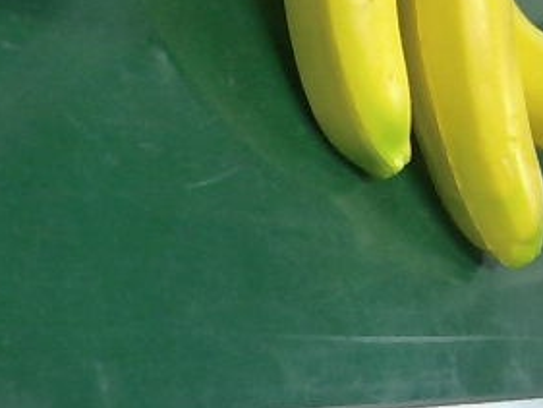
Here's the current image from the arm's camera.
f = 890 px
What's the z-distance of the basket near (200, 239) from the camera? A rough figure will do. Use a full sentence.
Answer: I can't find the basket in this picture.
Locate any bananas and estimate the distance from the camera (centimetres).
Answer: (453, 16), 33 cm
